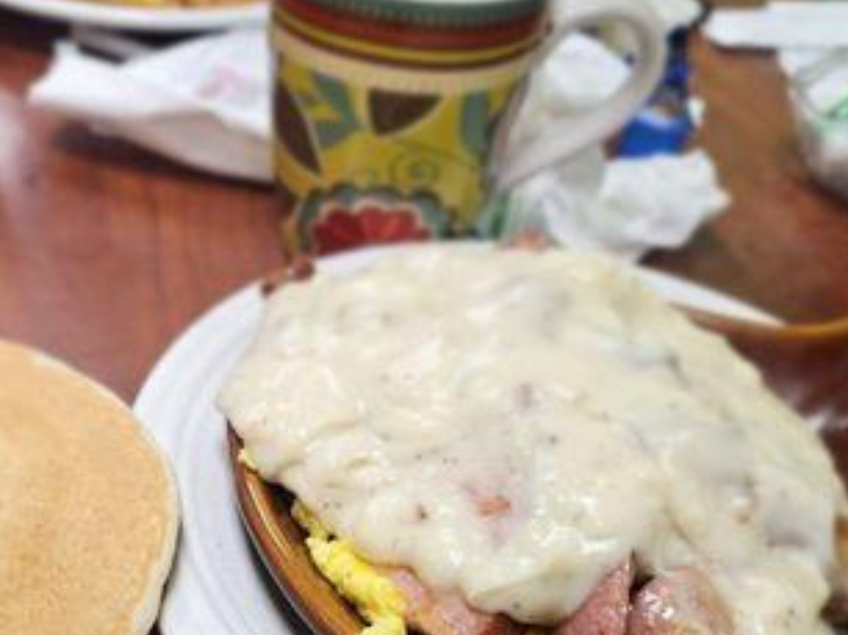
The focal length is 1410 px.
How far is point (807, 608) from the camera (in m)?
0.307
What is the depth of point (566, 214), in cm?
49.5
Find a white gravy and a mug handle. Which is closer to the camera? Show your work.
White gravy: at (547, 447), depth ≈ 31.4 cm
Mug handle: at (611, 106), depth ≈ 45.1 cm
Comparison: 31.4 < 45.1
Answer: white gravy
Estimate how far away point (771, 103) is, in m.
0.623
